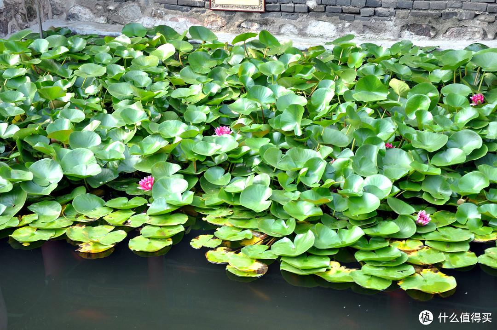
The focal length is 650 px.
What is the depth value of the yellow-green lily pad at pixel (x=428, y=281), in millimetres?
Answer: 2943
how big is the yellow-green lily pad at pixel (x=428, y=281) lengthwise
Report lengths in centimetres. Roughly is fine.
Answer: 25
